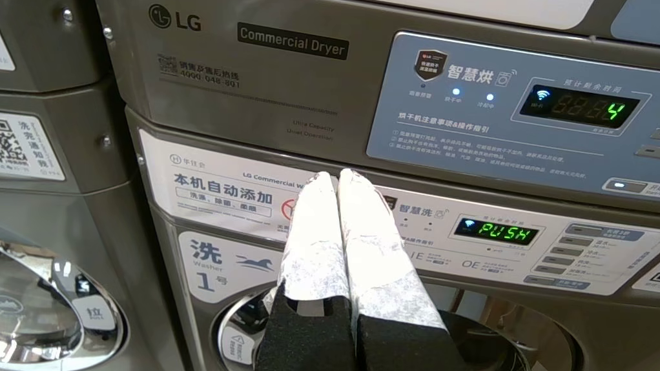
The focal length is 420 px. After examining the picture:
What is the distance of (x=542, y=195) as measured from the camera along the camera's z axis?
354mm

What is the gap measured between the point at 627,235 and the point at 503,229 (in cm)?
10.5

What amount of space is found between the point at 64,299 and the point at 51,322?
0.123m

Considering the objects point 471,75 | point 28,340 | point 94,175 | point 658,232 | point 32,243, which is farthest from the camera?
point 28,340

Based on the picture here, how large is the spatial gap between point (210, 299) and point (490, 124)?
1.342 feet

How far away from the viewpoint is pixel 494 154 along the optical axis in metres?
0.329

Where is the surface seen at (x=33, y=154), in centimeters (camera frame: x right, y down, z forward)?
(-30.9, -3.3, 41.8)

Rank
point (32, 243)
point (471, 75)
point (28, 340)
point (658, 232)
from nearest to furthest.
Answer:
point (471, 75) < point (658, 232) < point (32, 243) < point (28, 340)

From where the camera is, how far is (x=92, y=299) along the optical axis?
2.031 ft

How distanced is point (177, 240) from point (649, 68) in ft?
1.441

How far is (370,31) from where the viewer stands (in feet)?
0.892

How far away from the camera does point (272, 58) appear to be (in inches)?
11.55

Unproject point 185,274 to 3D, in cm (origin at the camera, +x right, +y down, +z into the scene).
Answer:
(-18.2, 11.2, 51.8)

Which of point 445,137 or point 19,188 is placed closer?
point 445,137

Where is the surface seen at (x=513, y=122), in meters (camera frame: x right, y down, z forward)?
(0.129, -0.044, 0.308)

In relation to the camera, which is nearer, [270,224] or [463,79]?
[463,79]

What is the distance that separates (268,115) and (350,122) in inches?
2.50

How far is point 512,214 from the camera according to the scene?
37.3cm

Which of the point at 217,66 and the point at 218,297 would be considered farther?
the point at 218,297

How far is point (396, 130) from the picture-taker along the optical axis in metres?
0.321

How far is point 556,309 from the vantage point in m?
0.477

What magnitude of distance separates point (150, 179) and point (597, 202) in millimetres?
406

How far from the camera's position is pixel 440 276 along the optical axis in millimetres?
444
